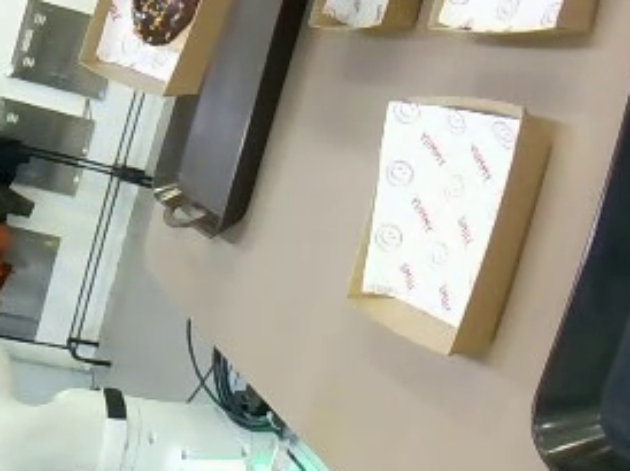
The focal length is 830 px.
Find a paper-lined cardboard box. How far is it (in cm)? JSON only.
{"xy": [518, 148], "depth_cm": 43.7}
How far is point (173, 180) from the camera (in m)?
1.053
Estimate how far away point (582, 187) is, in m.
0.411
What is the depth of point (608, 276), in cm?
35.9
